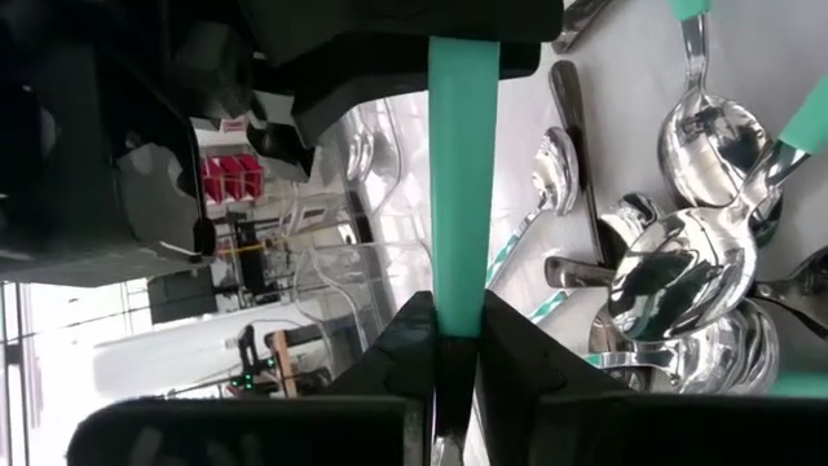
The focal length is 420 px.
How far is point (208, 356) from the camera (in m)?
2.971
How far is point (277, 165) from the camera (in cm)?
17.2
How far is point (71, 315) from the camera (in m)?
2.829
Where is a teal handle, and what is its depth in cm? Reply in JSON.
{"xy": [470, 194], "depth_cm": 9.4}
